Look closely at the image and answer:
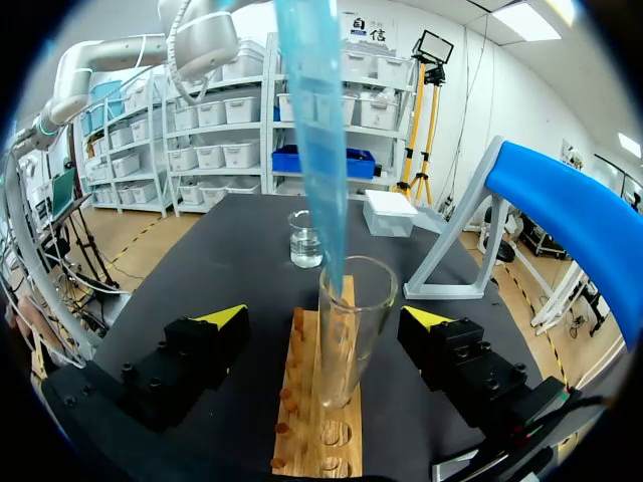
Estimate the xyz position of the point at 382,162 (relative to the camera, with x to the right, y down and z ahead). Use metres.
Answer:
(0.614, -0.787, 2.156)

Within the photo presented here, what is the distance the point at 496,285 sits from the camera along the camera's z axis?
4.566 feet

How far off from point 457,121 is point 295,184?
6.504ft

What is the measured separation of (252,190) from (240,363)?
1.858 metres

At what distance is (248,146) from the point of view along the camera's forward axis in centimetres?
164.6

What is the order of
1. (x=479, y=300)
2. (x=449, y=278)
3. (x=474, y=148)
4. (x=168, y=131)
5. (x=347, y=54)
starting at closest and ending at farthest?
(x=479, y=300), (x=449, y=278), (x=347, y=54), (x=168, y=131), (x=474, y=148)

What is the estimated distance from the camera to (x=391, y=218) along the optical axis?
1.488 feet

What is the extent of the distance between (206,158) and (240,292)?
190.5 centimetres

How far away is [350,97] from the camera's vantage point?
1.325 meters

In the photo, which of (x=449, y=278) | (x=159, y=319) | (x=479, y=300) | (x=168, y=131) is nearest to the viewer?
(x=159, y=319)

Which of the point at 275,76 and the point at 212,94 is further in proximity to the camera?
the point at 212,94

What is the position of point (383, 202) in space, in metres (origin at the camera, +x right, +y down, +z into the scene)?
(0.135, -0.076, 0.481)

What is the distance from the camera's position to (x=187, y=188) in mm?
1894

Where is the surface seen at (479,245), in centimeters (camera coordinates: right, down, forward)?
(165.5, 11.7, 184.2)

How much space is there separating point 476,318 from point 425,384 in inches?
6.25

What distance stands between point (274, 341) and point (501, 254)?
1.674 metres

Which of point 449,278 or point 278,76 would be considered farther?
point 278,76

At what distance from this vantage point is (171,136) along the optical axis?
5.086ft

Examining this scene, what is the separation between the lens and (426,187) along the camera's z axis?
71.54 inches

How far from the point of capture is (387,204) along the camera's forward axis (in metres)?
0.474

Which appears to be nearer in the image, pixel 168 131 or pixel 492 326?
pixel 492 326

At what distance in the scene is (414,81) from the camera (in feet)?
4.147

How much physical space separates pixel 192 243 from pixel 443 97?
8.368ft
